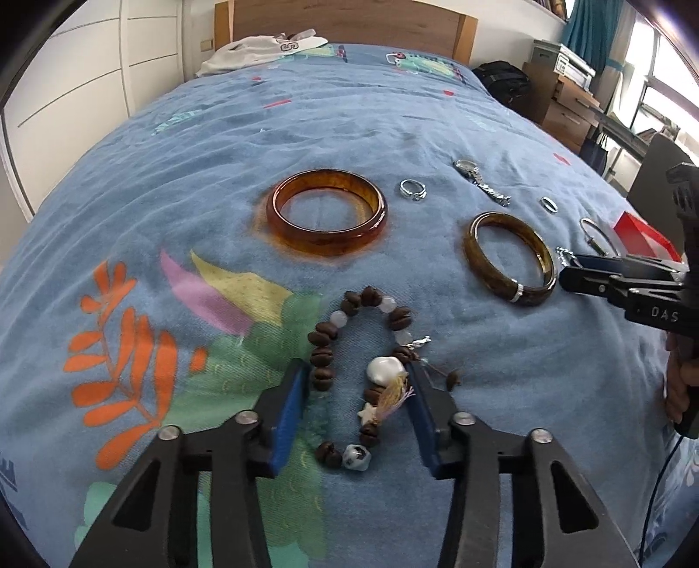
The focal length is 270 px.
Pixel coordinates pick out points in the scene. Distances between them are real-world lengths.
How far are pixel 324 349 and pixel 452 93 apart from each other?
2.703ft

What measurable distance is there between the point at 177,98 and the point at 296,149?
58.7cm

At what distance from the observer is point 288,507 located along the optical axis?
75mm

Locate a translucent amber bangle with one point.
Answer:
(328, 212)

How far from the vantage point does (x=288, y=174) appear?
0.180 m

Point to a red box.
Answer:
(642,238)

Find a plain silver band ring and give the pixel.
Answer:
[548, 204]

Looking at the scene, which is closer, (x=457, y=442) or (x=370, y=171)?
(x=457, y=442)

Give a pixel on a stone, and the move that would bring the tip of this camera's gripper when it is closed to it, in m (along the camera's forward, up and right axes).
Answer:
[413,189], offset (0.054, 0.115, 0.043)

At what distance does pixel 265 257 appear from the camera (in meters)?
0.136

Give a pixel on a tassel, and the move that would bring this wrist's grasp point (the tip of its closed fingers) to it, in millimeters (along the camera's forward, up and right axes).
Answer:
[394, 395], offset (-32, -3, 15)

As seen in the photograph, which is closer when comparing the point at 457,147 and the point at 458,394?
the point at 458,394

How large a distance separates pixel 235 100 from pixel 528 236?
0.473 meters

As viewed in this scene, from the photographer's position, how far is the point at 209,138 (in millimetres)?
224

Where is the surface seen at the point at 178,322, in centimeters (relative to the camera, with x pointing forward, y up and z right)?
(11.0, -1.2, -8.6)

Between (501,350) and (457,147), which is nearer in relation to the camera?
(501,350)

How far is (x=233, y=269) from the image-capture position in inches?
5.12

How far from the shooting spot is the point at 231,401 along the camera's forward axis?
3.69 inches

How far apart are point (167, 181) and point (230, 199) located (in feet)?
0.272

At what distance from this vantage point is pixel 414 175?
0.197 metres

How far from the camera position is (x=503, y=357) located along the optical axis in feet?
0.391

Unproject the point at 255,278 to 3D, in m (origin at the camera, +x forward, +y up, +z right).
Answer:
(0.128, 0.010, -0.050)

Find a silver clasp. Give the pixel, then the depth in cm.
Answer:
(517, 292), 13.7 cm
